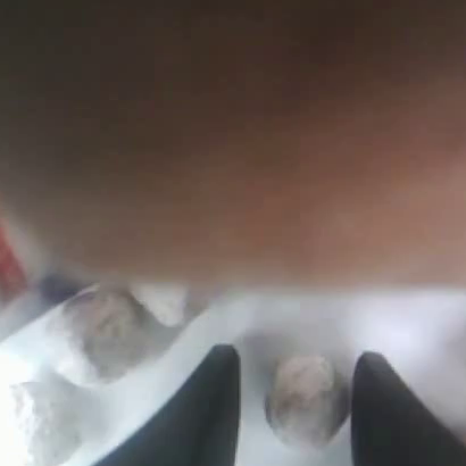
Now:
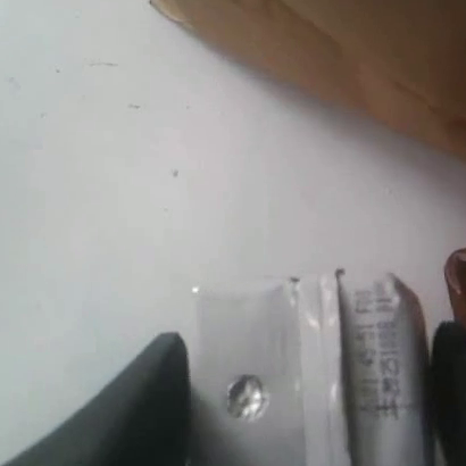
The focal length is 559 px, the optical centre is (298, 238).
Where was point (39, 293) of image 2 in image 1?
out of view
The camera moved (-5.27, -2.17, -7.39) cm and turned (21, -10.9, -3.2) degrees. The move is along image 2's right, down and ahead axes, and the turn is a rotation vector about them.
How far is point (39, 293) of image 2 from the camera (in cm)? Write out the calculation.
Match in image 1: out of view, so can't triangulate
Depth ≈ 21.7 cm
